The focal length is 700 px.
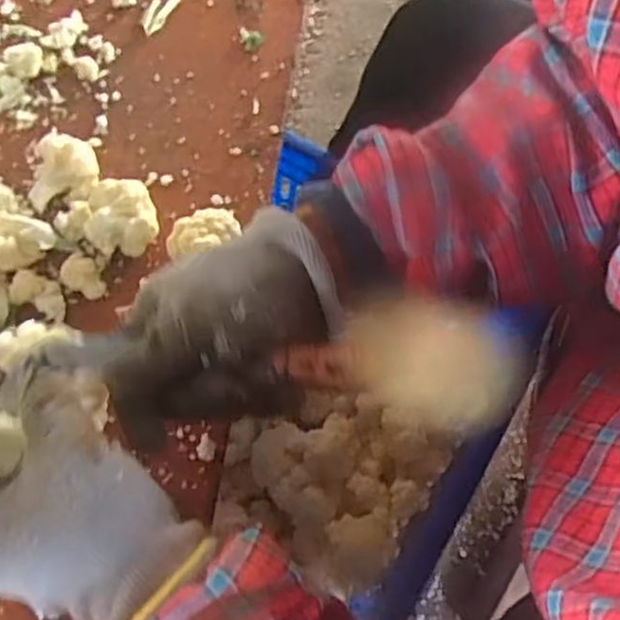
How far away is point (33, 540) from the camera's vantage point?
0.244 meters

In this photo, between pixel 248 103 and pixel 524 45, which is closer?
pixel 524 45

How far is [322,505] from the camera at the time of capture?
1.740ft

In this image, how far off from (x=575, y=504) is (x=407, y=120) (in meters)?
0.399

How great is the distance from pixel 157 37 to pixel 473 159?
0.326 m

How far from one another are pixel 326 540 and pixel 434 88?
36.4cm

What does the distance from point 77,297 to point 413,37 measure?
0.305 m

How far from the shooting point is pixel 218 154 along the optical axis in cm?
50.6

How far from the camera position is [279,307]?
1.044ft

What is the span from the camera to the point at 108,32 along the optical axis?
54.5cm

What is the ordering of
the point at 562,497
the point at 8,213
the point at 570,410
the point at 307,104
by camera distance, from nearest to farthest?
the point at 562,497, the point at 570,410, the point at 8,213, the point at 307,104

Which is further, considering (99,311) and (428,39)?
(428,39)

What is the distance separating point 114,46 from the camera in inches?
21.19

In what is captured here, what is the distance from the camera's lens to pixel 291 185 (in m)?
0.654

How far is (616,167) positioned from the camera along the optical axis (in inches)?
12.68

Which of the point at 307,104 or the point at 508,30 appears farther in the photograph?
the point at 307,104

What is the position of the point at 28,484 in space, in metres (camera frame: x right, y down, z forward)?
(-0.108, 0.067, 0.260)

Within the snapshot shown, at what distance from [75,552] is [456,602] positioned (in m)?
0.574

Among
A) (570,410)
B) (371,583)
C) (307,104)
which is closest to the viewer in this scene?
(570,410)

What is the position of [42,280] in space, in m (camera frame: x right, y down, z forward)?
(-0.171, -0.019, 0.441)

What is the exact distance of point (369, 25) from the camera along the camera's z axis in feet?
3.679

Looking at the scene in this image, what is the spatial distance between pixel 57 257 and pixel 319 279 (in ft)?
0.728

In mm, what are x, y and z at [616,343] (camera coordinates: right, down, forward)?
(149, 17, 354)
